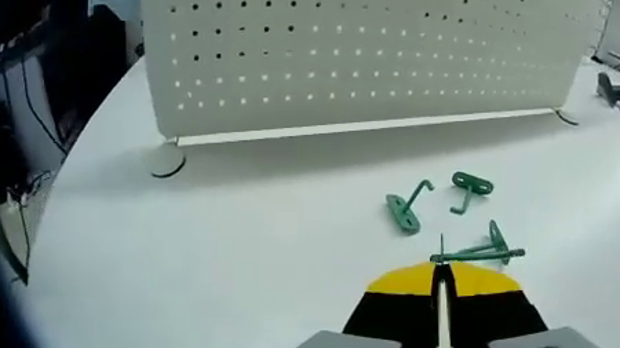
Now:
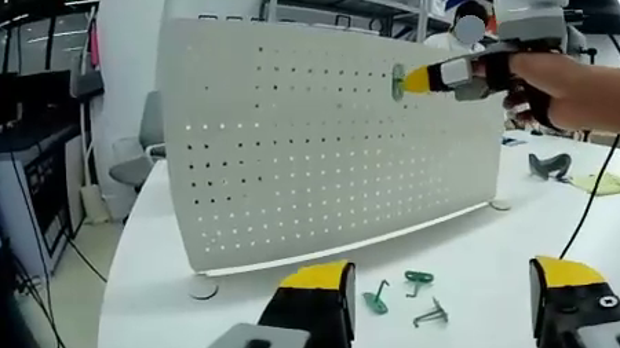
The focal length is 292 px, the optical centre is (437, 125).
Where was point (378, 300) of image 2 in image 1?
[408, 211]
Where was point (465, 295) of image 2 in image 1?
[528, 224]
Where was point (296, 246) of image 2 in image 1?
[304, 115]
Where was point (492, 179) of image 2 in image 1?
[565, 84]
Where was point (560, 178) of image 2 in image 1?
out of view
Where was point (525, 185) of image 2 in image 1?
[592, 104]
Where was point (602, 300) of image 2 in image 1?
on the gripper
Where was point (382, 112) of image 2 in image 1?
out of view
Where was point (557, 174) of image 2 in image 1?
out of view
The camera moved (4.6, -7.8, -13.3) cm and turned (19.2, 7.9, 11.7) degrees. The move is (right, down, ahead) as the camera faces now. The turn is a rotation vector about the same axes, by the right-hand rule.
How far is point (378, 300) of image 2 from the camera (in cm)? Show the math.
In image 1: (408, 211)
Lens distortion: too large to triangulate
Estimated depth ≈ 34.5 cm
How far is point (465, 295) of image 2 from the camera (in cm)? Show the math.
In image 1: (528, 224)
Lens distortion: too large to triangulate
Estimated depth ≈ 38.2 cm
